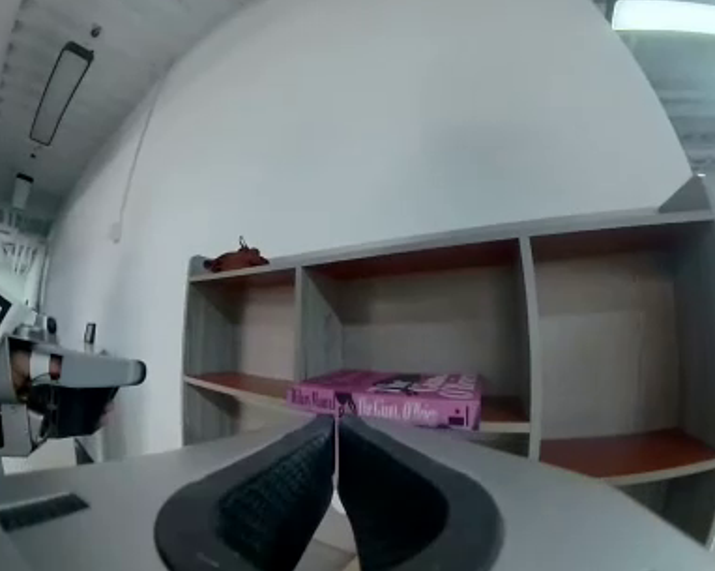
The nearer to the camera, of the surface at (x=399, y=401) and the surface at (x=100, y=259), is the surface at (x=399, y=401).
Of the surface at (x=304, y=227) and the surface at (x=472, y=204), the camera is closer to the surface at (x=472, y=204).
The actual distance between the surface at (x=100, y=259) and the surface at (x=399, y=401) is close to 1.731 meters.
